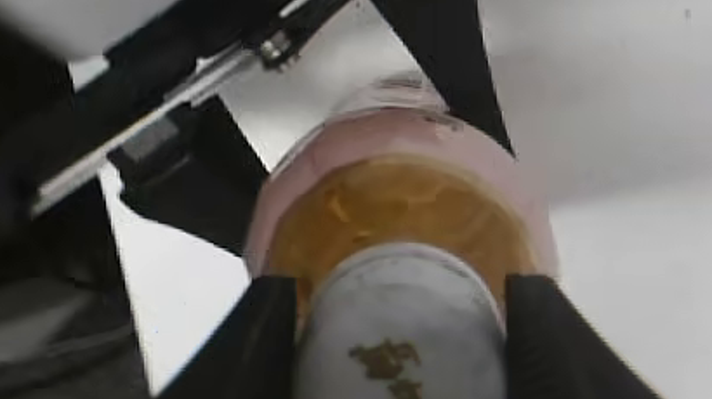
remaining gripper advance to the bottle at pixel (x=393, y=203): 31 mm.
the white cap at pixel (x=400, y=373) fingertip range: 12 mm.
